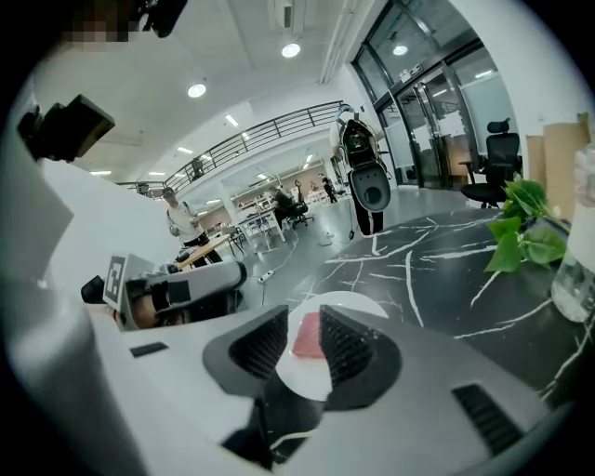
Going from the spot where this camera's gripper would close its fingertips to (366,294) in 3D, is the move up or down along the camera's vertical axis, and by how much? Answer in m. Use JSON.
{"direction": "down", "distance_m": 0.039}

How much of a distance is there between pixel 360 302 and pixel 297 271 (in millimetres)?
1790

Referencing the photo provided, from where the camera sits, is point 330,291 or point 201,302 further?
point 330,291

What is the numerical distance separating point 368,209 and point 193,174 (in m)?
5.407

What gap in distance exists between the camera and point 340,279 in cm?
26.4

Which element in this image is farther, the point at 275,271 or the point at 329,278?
the point at 275,271

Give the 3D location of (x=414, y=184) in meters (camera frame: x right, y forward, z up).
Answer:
(3.146, 3.170, 1.455)

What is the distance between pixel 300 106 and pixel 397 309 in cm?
540.8

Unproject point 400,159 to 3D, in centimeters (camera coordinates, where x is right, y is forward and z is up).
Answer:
(280.9, 321.2, 219.5)

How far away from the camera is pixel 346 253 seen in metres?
0.347

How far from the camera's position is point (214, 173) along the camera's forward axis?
3.745 metres

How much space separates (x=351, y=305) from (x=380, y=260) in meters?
0.130

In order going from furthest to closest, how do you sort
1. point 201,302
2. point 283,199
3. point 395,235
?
point 283,199 > point 395,235 > point 201,302

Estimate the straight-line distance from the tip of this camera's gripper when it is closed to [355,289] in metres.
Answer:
0.159

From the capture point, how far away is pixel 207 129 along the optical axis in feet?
11.074

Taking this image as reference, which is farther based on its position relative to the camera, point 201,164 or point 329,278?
point 201,164

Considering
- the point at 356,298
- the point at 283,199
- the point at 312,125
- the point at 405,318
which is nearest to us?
the point at 405,318

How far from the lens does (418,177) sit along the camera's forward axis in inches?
111.86

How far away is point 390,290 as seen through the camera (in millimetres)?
190

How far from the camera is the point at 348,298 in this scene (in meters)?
0.200

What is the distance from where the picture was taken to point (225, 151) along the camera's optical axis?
148.75 inches

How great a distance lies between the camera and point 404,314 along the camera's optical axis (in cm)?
14.4

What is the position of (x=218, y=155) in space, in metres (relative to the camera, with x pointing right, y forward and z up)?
(-2.676, 3.780, 2.610)

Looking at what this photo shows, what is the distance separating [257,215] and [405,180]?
4.223m

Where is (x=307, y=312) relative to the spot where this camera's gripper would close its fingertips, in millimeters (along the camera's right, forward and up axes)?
(17, 100, -68)

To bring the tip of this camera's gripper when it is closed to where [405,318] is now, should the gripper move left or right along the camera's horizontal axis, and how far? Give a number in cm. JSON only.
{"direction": "right", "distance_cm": 13.9}

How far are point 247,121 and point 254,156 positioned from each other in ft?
4.113
